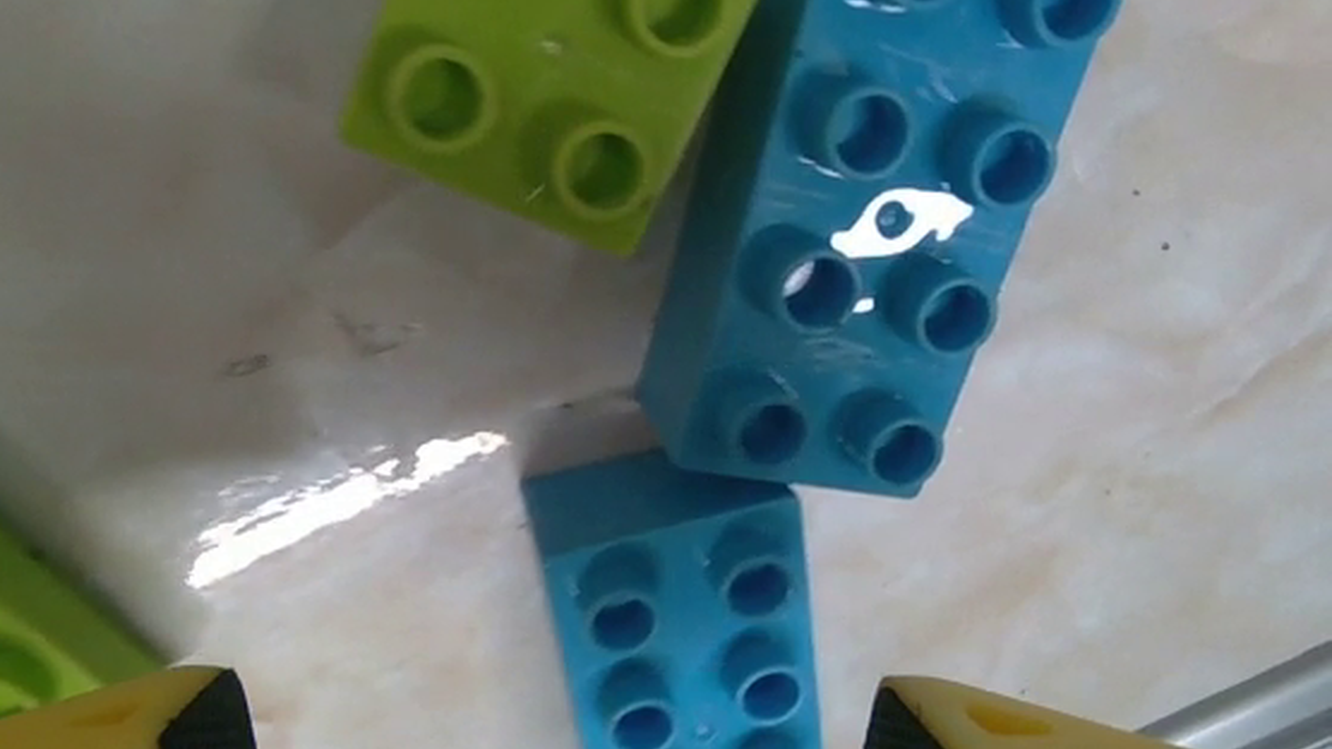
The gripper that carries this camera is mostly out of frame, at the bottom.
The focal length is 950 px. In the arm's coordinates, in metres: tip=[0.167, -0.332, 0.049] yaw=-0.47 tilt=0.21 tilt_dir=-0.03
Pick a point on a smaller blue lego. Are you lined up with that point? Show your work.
Smaller blue lego: at (690, 714)
Going straight down, the gripper lands at: (504, 532)
Error right in the image ≈ 0.021 m
Error up in the image ≈ -0.020 m
Image right, in the arm's axes = (cos(yaw), sin(yaw)) = (cos(-0.47), sin(-0.47)) = (0.892, -0.453)
Image up, in the arm's axes = (-sin(yaw), cos(yaw)) = (0.453, 0.892)
Move = error right × image right + error up × image up = 0.021 × (0.892, -0.453) + (-0.020) × (0.453, 0.892) = (0.010, -0.027) m
Goal = tip + move = (0.167, -0.332) + (0.010, -0.027) = (0.177, -0.359) m
Length of the move = √(0.010² + (-0.027)²) = 0.029 m
Lined up (within 0.02 m)? 0.029 ≥ 0.02, so no
